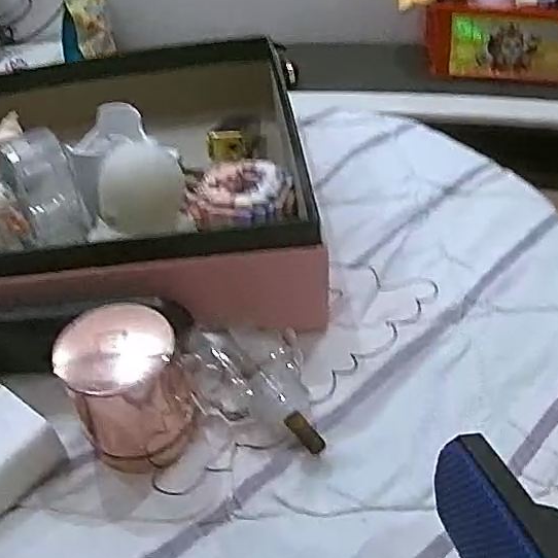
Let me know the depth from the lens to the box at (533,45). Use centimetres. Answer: The range from the camera to the box at (533,45) is 107.5 cm.
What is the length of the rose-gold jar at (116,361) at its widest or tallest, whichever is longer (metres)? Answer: In the real world, the longest dimension of the rose-gold jar at (116,361) is about 0.066 m.
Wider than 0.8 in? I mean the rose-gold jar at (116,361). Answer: yes
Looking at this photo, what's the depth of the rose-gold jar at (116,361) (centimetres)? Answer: The range from the camera to the rose-gold jar at (116,361) is 22.1 cm.
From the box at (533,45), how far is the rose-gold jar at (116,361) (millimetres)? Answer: Measured point to point, the box at (533,45) and the rose-gold jar at (116,361) are 1198 mm apart.
